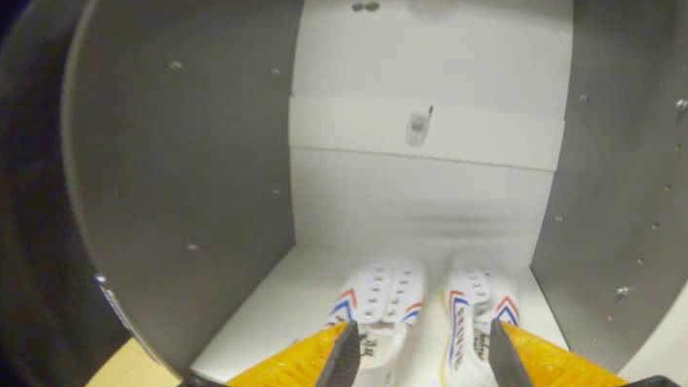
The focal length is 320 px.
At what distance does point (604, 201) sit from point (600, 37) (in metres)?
0.20

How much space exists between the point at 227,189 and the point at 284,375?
0.782 ft

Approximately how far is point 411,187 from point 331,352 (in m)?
0.30

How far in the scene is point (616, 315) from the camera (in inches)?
6.01

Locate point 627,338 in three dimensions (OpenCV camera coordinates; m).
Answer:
(0.184, 0.118, 0.129)

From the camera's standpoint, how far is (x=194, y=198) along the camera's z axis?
25.5 centimetres

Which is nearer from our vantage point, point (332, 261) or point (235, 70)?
point (235, 70)

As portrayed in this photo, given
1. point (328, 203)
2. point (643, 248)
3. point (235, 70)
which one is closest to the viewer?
point (643, 248)

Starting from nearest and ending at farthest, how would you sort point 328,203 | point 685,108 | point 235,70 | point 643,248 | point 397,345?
point 685,108 → point 643,248 → point 397,345 → point 235,70 → point 328,203

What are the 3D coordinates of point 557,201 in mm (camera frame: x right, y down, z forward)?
(246, 10, 308)

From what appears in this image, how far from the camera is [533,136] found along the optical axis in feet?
1.06

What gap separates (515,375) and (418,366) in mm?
178

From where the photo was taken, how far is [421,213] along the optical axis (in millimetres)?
400

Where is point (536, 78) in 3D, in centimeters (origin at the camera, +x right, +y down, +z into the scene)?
(21.6, -16.2, 30.1)

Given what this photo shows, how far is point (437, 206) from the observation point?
390mm

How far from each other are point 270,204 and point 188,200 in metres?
0.15

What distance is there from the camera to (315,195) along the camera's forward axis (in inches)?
17.20

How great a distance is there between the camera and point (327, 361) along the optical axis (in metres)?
0.11

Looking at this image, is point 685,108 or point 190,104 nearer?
point 685,108

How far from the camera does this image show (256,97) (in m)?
0.33

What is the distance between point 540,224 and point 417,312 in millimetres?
224

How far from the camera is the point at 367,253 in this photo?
442mm

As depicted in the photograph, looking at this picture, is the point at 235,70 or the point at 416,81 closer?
the point at 235,70
